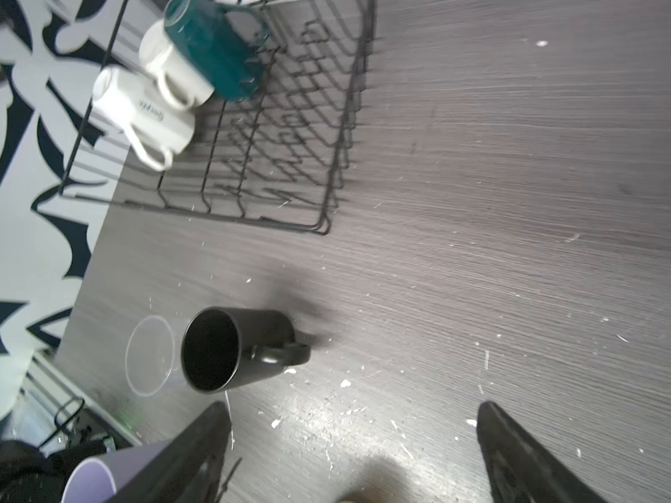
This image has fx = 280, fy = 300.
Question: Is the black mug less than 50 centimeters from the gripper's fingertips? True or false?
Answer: True.

